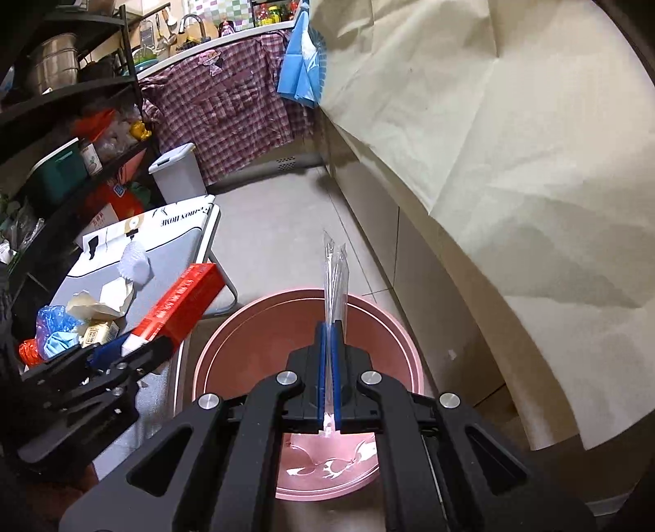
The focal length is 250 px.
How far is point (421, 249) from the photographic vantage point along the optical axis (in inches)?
13.24

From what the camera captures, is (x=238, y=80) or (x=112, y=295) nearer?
(x=112, y=295)

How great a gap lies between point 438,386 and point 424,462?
39.1 cm

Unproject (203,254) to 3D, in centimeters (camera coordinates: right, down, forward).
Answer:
(-19.1, -2.2, 35.5)

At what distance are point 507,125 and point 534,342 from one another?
0.085 metres

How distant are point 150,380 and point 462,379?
0.370 meters

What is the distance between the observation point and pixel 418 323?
41.2cm

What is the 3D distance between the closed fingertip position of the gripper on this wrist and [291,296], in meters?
0.200

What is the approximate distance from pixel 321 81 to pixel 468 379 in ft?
1.770

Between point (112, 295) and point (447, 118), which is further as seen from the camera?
point (112, 295)

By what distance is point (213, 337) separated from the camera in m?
0.279

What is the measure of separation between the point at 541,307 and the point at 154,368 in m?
0.205

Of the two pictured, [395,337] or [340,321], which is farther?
[395,337]

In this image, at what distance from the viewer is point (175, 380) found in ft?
0.679

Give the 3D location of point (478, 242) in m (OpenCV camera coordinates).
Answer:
(0.064, -0.011, 0.092)

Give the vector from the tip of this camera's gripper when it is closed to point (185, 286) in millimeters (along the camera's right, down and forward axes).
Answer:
(-118, -22, 55)

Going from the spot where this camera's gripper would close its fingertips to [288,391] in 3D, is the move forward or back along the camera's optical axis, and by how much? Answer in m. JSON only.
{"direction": "back", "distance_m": 0.056}

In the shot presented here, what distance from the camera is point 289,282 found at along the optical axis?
2.406 ft

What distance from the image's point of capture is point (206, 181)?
1165mm

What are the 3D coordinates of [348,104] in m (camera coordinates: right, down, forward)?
(0.029, -0.221, 0.286)

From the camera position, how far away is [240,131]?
3.449ft

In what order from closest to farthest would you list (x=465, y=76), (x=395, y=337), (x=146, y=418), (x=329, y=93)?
(x=465, y=76)
(x=146, y=418)
(x=395, y=337)
(x=329, y=93)

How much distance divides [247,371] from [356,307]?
0.184 meters

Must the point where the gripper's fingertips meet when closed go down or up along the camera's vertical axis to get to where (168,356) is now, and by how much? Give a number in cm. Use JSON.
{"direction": "down", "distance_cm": 2.7}

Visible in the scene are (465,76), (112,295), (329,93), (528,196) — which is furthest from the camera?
(329,93)

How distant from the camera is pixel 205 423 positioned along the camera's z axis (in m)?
0.055

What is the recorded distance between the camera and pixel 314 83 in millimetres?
427
